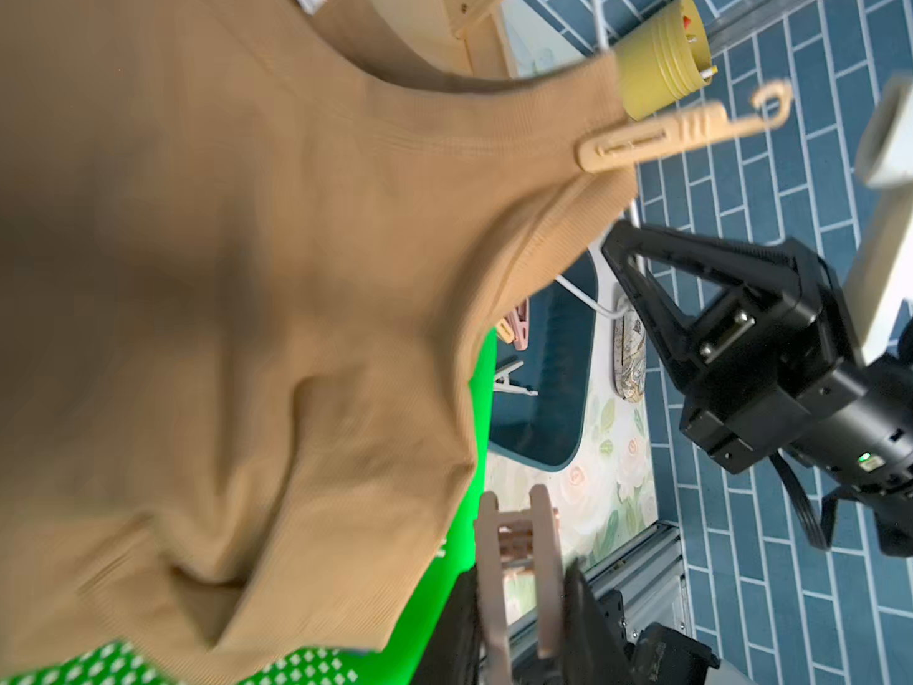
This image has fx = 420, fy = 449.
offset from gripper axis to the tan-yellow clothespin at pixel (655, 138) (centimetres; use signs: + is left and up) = (-5.1, 8.0)
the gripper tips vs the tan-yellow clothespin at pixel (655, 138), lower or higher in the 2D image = lower
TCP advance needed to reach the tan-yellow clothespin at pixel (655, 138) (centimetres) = 10.8
